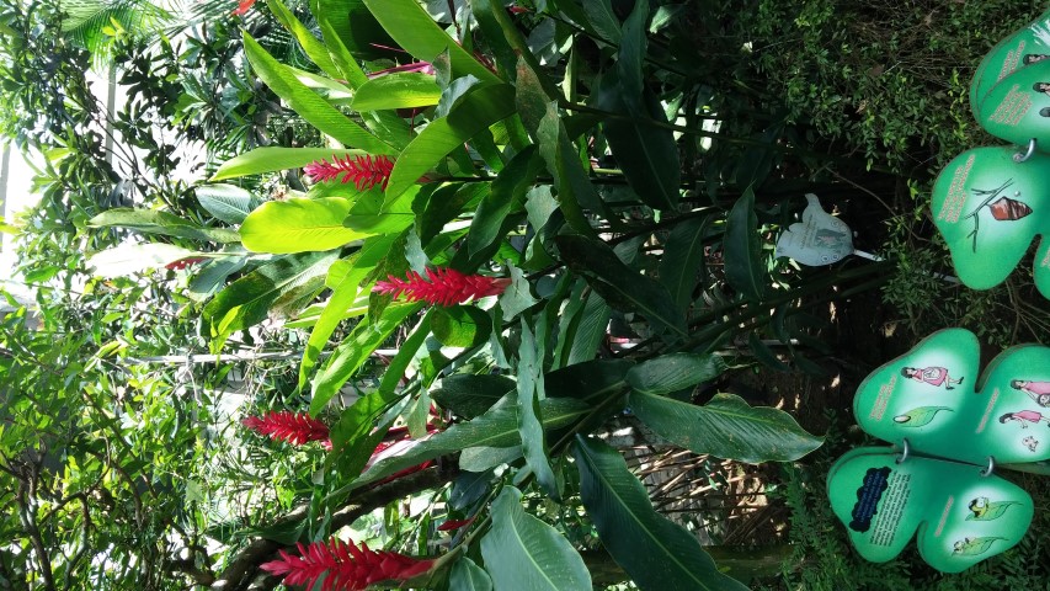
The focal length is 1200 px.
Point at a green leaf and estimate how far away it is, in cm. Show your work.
Location: (476, 435)
Edge pixels: (348, 486), (590, 405)
Apparent size = sqrt((590 - 348)^2 + (486 - 405)^2) = 255 px
True size: about 35.3 cm
Depth = focal length * true size / apparent size = 1200 * 35.3 / 255 = 166.1 cm
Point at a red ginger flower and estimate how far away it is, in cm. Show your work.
Location: (442, 287)
Edge pixels: (374, 288), (510, 283)
Apparent size = sqrt((510 - 374)^2 + (288 - 283)^2) = 136 px
True size: about 17.2 cm
Depth = focal length * true size / apparent size = 1200 * 17.2 / 136 = 151.8 cm
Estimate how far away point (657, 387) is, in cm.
167.7
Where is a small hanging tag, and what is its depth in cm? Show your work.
Location: (816, 238)
Edge pixels: (777, 243), (852, 233)
Apparent size = sqrt((852 - 777)^2 + (243 - 233)^2) = 76 px
True size: about 13.7 cm
Depth = focal length * true size / apparent size = 1200 * 13.7 / 76 = 216.3 cm
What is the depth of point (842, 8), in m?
2.13
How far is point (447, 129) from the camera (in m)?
1.64
